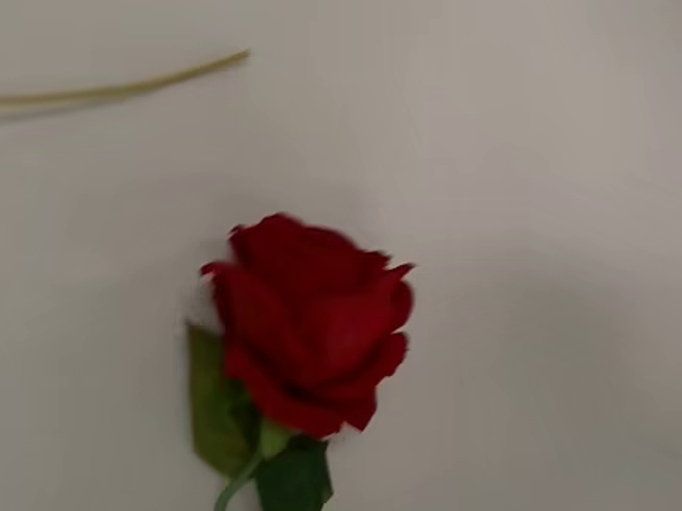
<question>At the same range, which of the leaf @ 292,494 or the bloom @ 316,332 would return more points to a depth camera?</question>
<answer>The bloom</answer>
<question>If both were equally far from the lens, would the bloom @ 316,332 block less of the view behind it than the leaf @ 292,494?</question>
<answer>No</answer>
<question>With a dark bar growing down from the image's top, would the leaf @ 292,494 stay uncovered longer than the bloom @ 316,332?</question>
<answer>Yes</answer>
